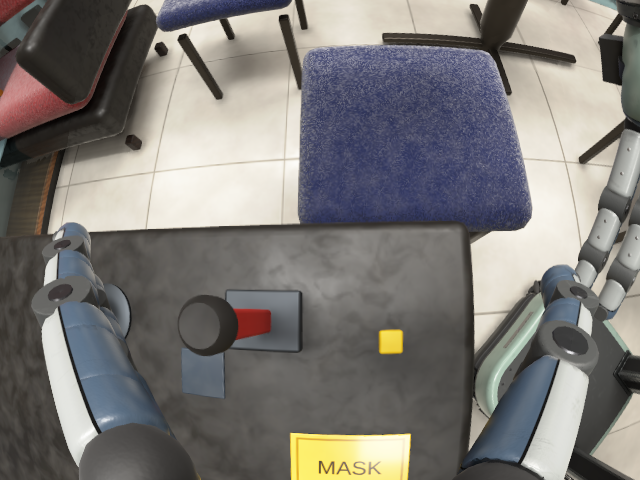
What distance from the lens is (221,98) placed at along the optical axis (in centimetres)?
134.3

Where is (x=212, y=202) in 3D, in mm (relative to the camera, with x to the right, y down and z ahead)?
(-423, -148, 1246)

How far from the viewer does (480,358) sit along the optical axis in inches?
36.04

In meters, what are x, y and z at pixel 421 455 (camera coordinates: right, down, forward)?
(0.119, 0.253, 0.317)

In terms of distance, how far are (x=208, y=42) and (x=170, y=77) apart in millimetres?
275

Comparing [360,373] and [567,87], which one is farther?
[567,87]

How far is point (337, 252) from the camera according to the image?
380 millimetres

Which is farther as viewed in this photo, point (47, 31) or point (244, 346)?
point (47, 31)

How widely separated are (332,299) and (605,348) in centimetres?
99.2

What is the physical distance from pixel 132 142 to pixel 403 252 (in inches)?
54.67

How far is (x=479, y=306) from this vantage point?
1.053 m

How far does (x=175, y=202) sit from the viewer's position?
1.268 m

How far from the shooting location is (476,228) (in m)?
0.604

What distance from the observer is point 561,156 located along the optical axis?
112.6 centimetres

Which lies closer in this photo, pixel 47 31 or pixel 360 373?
pixel 360 373

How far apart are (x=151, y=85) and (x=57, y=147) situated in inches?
22.99

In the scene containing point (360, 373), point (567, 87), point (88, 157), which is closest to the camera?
point (360, 373)

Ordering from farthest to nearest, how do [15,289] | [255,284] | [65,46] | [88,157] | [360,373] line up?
[88,157]
[65,46]
[15,289]
[255,284]
[360,373]

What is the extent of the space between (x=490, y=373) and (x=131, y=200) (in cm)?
151.6

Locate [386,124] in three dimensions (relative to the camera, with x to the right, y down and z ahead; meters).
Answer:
(0.136, -0.236, 0.636)

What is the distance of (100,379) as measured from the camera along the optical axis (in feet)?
0.141

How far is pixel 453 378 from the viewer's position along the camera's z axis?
334mm

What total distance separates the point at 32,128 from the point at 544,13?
9.185 feet
